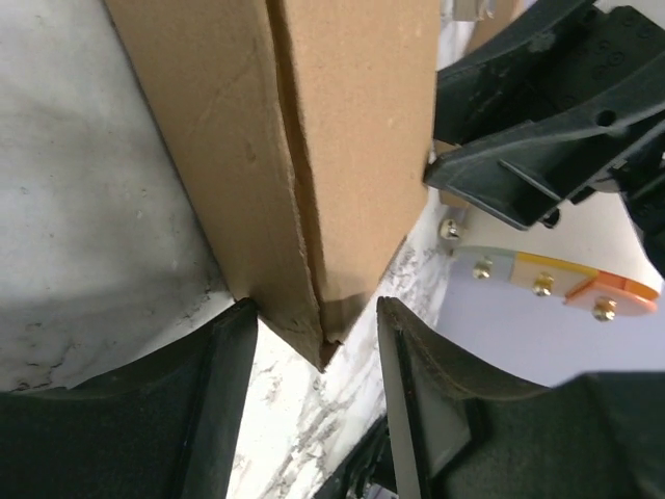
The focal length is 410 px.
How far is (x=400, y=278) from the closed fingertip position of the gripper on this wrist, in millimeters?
267

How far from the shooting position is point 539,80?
0.222 meters

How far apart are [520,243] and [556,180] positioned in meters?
0.271

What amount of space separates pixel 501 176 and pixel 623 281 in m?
0.321

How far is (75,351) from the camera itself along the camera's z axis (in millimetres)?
110

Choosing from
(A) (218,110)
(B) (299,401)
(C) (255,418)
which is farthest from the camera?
(B) (299,401)

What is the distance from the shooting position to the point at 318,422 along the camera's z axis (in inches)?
12.04

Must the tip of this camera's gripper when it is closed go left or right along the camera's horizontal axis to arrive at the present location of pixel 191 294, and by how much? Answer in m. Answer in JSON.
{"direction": "left", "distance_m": 0.044}

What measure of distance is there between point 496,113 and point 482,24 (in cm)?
22.6

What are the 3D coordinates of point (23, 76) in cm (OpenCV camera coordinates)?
(-6.4, -3.7, 8.3)

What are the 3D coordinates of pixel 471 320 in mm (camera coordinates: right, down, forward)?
(248, 120, 747)

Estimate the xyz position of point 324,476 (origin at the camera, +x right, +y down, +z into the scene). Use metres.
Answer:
(-0.010, 0.197, 0.360)

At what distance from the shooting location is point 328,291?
4.65 inches

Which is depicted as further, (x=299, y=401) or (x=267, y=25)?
(x=299, y=401)

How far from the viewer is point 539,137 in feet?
0.578

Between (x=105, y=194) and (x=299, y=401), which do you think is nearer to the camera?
(x=105, y=194)

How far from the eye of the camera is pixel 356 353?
344mm

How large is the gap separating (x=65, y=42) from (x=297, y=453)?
271mm

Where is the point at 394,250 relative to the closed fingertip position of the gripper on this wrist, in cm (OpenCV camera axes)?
(3.1, -2.1, 1.9)

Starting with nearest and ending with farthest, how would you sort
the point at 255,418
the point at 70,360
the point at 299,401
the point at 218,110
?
1. the point at 218,110
2. the point at 70,360
3. the point at 255,418
4. the point at 299,401

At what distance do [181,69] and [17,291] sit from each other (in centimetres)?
6.3

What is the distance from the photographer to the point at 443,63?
0.343 m

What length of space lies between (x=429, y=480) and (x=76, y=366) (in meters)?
0.097

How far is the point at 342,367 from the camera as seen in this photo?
31.9cm

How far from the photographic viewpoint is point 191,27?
0.076m

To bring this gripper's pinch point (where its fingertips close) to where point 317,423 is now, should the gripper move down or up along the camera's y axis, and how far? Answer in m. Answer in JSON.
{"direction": "down", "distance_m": 0.108}

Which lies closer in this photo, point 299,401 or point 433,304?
point 299,401
